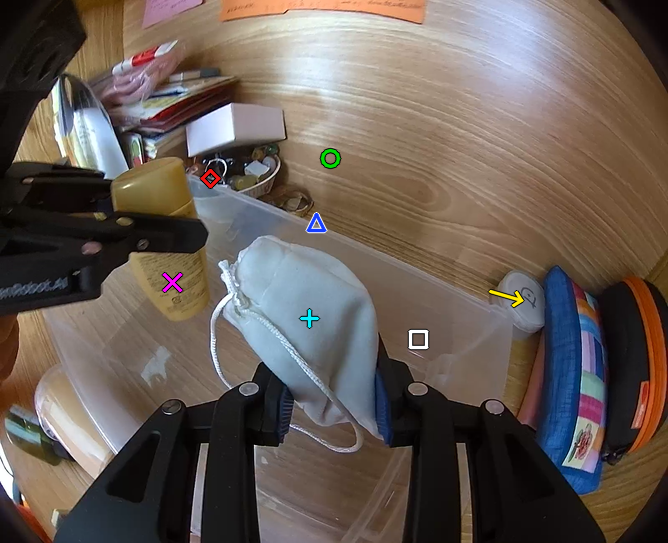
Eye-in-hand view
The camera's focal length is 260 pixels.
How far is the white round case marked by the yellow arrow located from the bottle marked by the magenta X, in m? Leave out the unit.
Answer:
0.273
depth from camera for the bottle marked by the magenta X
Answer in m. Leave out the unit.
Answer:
0.131
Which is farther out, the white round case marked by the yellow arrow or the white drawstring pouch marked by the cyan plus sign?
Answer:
white round case
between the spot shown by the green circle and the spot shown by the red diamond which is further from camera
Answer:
spot shown by the green circle
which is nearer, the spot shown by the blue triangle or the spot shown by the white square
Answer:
spot shown by the white square
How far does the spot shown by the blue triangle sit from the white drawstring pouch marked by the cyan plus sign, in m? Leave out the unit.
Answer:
0.192
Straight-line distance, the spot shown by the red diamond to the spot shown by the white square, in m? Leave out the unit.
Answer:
0.218
